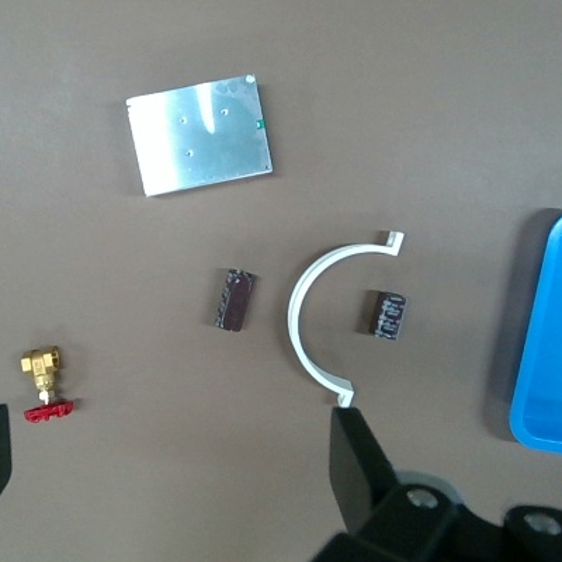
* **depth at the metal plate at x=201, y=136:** 54.3cm
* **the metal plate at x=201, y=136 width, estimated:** 12.8cm
